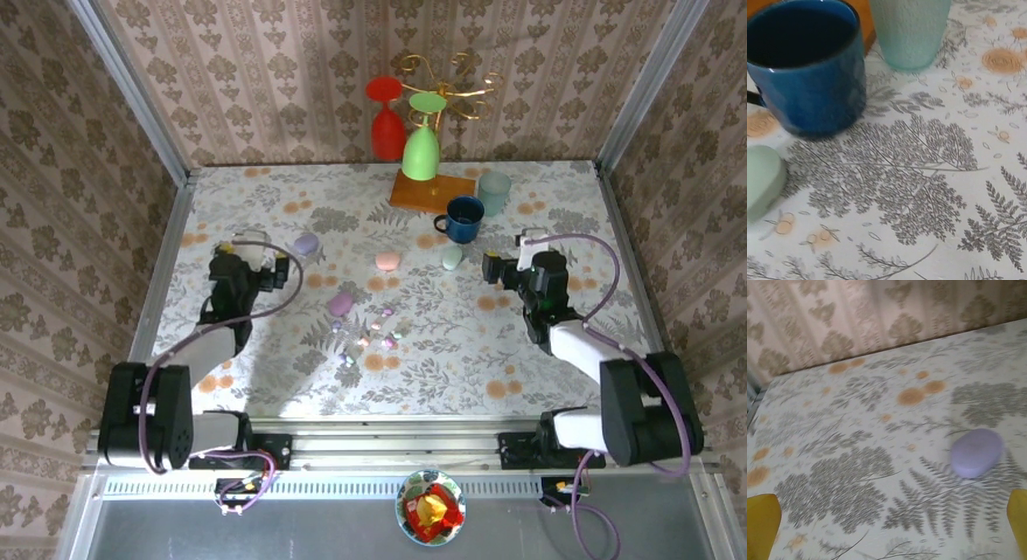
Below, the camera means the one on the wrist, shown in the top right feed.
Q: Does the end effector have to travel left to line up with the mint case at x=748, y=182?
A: yes
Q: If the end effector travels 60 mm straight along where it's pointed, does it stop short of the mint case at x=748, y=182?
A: yes
